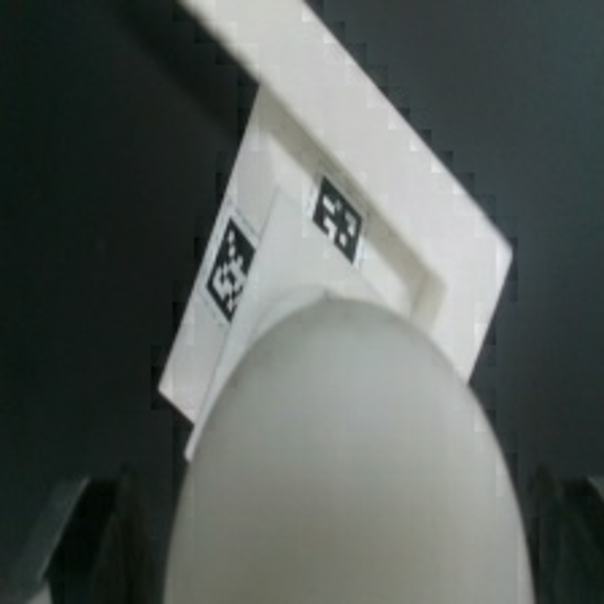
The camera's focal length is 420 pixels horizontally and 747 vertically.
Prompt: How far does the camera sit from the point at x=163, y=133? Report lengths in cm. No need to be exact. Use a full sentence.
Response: The camera sees the point at x=163, y=133 at a depth of 19 centimeters.

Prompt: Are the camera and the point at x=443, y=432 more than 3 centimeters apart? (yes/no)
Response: yes

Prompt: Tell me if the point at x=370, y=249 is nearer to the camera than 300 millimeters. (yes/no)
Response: yes

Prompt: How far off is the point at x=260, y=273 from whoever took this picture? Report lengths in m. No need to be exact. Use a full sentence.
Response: The camera sees the point at x=260, y=273 at a depth of 0.13 meters.

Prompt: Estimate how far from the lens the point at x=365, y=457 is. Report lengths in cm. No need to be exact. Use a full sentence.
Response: From where the picture was taken, the point at x=365, y=457 is about 6 centimeters away.

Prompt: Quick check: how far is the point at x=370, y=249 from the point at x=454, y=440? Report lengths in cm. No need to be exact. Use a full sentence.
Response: As the crow flies, the point at x=370, y=249 to the point at x=454, y=440 is 12 centimeters.

